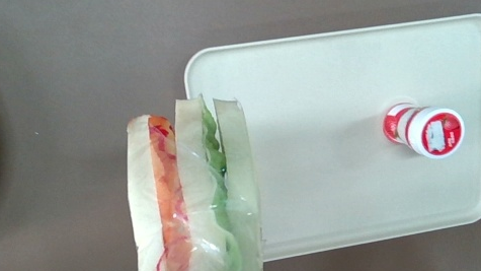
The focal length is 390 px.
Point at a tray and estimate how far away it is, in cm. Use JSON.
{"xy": [340, 186], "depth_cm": 49.4}
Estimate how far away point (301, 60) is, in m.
0.448
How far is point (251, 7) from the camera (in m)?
0.431
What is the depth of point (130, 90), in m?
0.438
